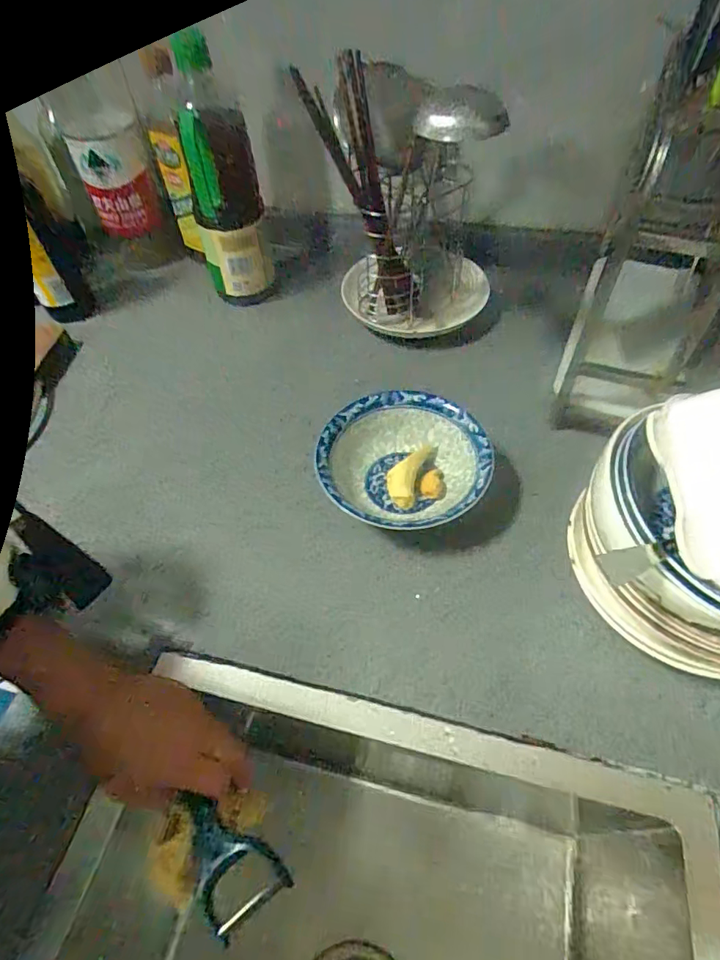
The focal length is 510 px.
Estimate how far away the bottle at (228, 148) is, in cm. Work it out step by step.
Edge pixels: (191, 26), (247, 303)
Real size ≈ 33.6 cm
Apparent size = √((247 − 191)² + (303 − 26)²) = 283 px
Depth = focal length × real size / apparent size = 510 × 33.6 / 283 = 60.6 cm
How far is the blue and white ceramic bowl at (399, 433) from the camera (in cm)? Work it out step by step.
Edge pixels: (314, 461), (494, 461)
Real size ≈ 17.0 cm
Apparent size = 494 − 314 = 180 px
Depth = focal length × real size / apparent size = 510 × 17.0 / 180 = 48.2 cm
